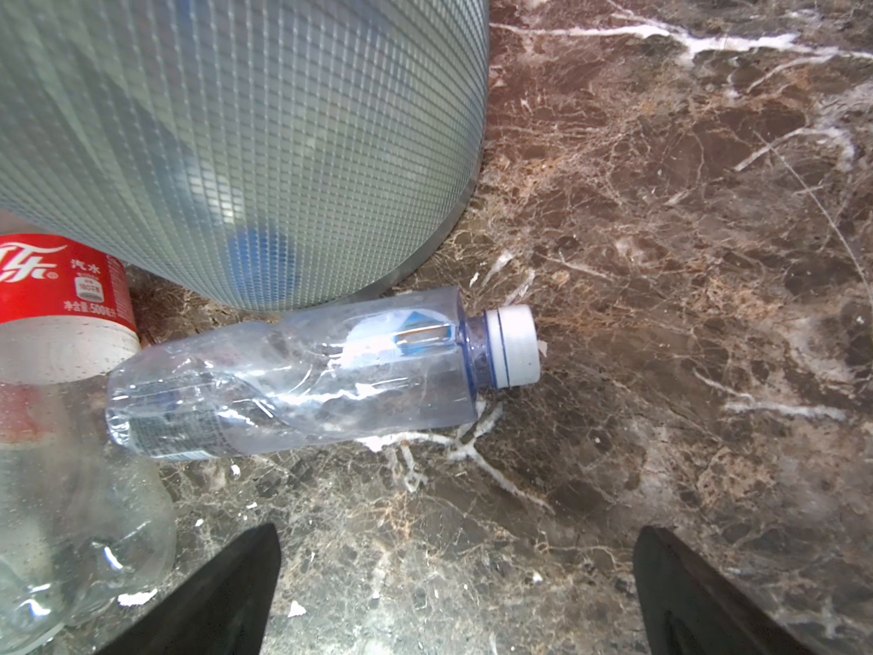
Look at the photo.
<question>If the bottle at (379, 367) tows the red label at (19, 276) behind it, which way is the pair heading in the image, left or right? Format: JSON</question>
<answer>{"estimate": "right"}</answer>
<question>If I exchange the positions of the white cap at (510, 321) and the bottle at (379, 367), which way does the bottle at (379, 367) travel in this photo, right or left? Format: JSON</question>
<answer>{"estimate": "right"}</answer>
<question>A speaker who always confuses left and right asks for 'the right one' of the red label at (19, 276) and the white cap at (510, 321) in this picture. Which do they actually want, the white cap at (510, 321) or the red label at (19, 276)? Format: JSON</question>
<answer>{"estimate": "the red label"}</answer>
